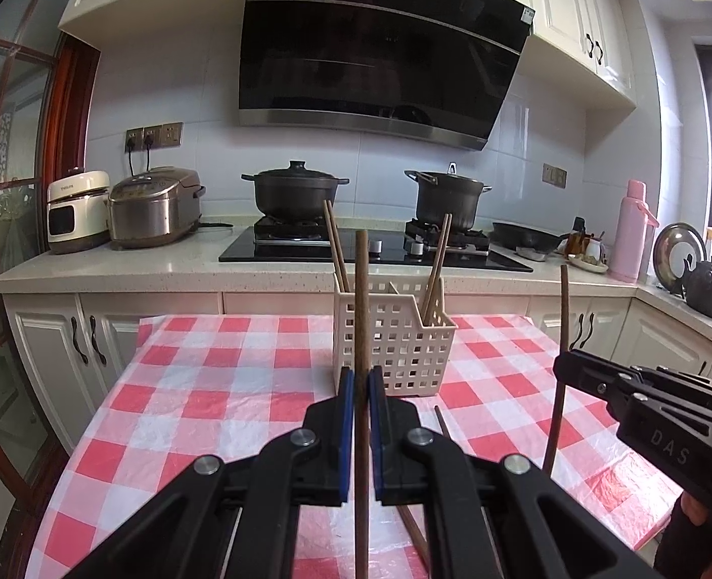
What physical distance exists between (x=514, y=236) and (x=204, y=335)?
1081 mm

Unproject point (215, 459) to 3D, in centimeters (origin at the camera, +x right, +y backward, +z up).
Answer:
(-3.4, -6.1, -4.0)

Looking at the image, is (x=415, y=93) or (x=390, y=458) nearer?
(x=390, y=458)

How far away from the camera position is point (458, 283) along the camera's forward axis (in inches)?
25.39

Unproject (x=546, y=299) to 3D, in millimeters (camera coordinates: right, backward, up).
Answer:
(517, -738, -23)

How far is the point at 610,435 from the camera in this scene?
29.4 cm

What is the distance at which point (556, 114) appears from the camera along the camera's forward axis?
1136mm

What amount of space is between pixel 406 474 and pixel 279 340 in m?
0.48

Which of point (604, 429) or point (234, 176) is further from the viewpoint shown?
point (234, 176)

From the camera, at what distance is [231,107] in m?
0.93

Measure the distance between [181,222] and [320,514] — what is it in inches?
32.35

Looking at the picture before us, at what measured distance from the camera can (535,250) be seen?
3.286ft

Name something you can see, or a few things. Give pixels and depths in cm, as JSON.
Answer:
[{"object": "white perforated plastic basket", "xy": [398, 342], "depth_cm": 35.9}]

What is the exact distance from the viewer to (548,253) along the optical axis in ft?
3.45

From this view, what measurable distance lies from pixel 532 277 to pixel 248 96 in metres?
0.99

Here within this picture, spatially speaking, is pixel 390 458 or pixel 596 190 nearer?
pixel 390 458

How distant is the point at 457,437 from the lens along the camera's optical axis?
32.2cm

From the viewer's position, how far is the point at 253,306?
1.959 ft
